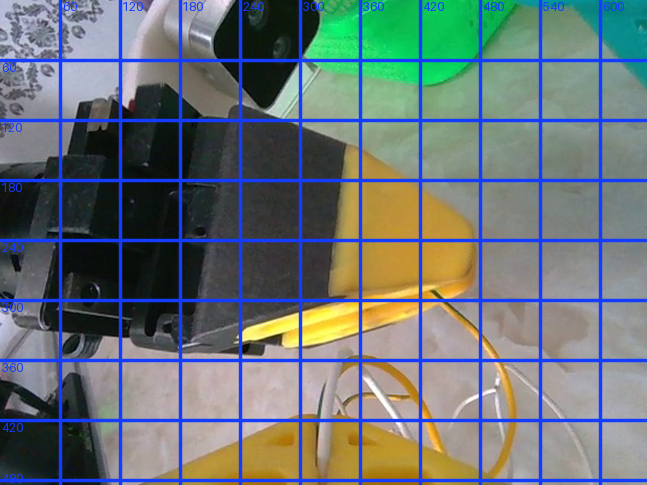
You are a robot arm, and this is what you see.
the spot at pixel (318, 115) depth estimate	459 mm
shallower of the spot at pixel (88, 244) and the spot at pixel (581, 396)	the spot at pixel (88, 244)
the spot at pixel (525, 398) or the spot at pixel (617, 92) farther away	the spot at pixel (617, 92)
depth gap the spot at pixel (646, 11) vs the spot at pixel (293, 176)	65 mm
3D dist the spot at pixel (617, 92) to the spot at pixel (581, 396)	170 mm
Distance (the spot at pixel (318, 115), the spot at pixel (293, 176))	365 mm
